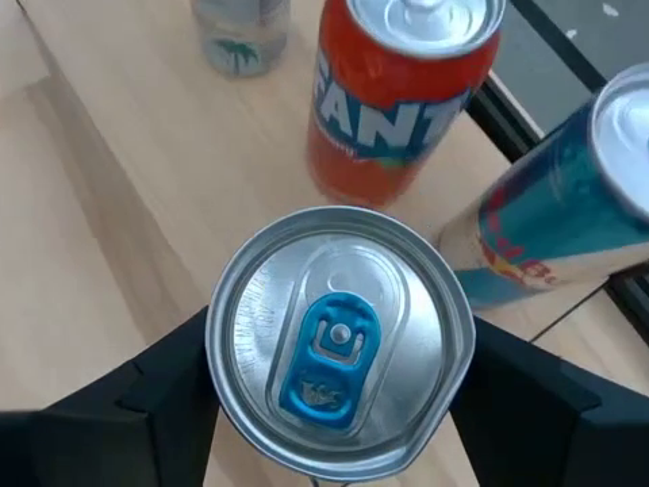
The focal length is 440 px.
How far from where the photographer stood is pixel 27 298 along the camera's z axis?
266 mm

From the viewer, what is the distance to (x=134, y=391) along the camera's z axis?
0.203ft

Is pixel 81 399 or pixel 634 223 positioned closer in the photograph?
pixel 81 399

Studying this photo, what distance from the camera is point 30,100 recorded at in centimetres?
30.5

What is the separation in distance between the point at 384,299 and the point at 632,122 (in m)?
0.10

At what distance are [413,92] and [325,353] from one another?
104 mm

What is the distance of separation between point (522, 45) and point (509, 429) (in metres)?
1.64

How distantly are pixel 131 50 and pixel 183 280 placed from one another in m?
0.15

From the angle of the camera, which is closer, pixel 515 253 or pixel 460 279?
pixel 515 253

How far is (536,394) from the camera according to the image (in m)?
0.07

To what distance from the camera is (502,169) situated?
0.28m

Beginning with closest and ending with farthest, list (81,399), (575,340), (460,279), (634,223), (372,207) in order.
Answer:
(81,399), (634,223), (460,279), (372,207), (575,340)

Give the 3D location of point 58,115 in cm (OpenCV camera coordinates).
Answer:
(-19.3, -9.3, 30.4)

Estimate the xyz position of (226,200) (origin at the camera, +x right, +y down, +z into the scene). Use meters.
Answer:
(-0.056, -0.024, 0.248)

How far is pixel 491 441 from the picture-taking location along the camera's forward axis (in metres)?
0.08

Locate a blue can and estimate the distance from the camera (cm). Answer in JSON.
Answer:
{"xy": [337, 340], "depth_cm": 8.7}

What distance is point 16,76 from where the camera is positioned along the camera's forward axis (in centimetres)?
31.0

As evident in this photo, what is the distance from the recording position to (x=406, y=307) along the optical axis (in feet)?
0.30
